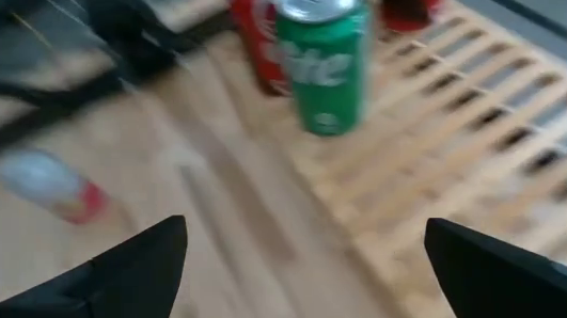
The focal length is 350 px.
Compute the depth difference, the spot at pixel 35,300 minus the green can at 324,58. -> around -17.5 cm
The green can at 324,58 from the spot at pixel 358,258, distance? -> around 27.5 cm
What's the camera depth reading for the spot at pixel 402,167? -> around 28.9 cm
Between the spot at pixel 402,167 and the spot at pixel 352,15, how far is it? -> around 13.0 cm
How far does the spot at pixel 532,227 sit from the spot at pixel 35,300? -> around 29.3 cm
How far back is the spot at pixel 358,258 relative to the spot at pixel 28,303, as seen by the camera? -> around 36.4 cm
